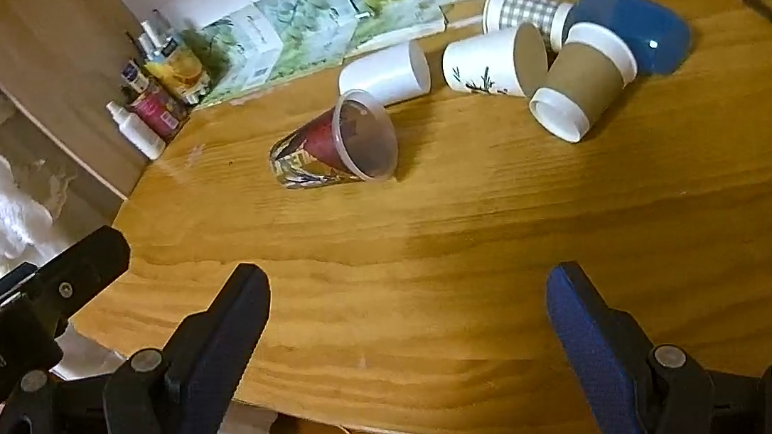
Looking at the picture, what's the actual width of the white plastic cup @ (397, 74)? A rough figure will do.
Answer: A gripper closing on the white plastic cup @ (397, 74) needs an opening of about 0.06 m.
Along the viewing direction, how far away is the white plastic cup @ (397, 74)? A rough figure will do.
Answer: The estimated depth of the white plastic cup @ (397, 74) from the camera is 0.45 m.
